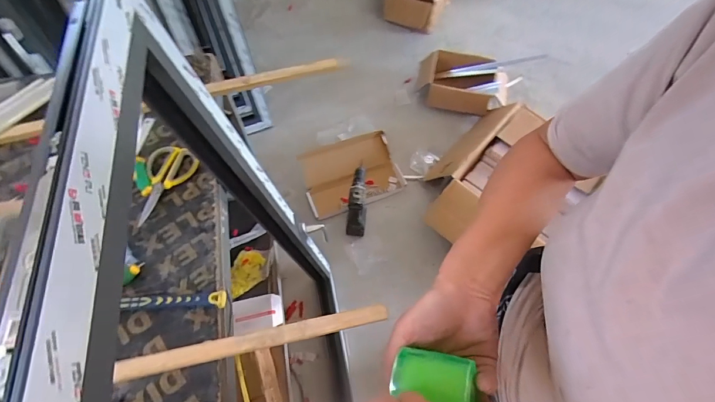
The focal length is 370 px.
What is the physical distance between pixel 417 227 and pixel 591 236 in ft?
4.375

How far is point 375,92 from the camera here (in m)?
1.988

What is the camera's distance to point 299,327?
0.549 m

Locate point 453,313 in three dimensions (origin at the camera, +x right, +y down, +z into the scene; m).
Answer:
(0.082, 0.097, 0.315)

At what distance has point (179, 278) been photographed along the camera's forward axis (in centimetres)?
60.2

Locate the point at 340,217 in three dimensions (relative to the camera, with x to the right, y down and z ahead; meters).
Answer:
(-0.076, 0.071, 1.603)

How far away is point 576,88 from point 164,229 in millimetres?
2226

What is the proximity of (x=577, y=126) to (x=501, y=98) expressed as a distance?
5.346 feet

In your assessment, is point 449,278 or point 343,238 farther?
point 343,238

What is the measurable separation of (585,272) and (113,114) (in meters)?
0.408

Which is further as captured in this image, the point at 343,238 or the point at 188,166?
the point at 343,238

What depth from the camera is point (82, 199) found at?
27.2cm

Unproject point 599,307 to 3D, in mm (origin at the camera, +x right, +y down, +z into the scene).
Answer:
(158, 69, 239)

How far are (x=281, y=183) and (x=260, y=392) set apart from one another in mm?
883

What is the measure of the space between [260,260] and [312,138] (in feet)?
2.562

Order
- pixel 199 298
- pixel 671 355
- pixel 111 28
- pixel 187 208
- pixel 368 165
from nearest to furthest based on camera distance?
pixel 671 355 → pixel 111 28 → pixel 199 298 → pixel 187 208 → pixel 368 165

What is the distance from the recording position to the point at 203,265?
61.3 cm

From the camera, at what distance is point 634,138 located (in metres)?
0.254

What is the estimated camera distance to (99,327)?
0.548 m

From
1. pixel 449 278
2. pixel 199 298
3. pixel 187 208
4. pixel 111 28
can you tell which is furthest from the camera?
pixel 187 208

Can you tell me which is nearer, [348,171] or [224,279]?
[224,279]

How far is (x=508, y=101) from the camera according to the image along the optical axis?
1.858 m

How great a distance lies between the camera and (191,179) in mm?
693
